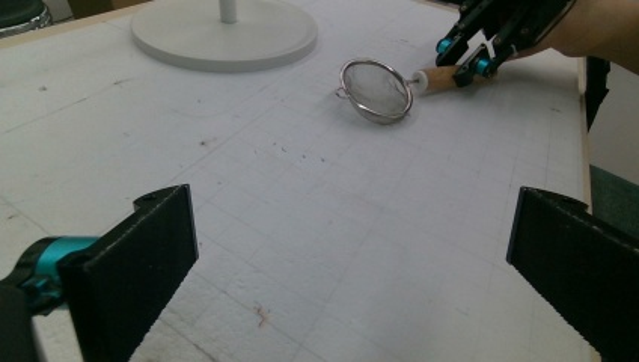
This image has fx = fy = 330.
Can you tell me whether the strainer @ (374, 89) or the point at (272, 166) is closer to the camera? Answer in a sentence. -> In the depth comparison of the strainer @ (374, 89) and the point at (272, 166), the closer one is the point at (272, 166).
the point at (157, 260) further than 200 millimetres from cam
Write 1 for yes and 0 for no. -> 0
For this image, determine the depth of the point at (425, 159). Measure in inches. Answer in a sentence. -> In camera coordinates, the point at (425, 159) has a depth of 10.2 inches.
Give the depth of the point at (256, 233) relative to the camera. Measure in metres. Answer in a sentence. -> The z-distance from the camera to the point at (256, 233) is 0.190 metres.
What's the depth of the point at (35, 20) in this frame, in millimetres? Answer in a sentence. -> In camera coordinates, the point at (35, 20) has a depth of 862 millimetres.
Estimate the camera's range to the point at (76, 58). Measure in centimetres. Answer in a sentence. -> The distance between the lens and the point at (76, 58) is 31.0 centimetres.
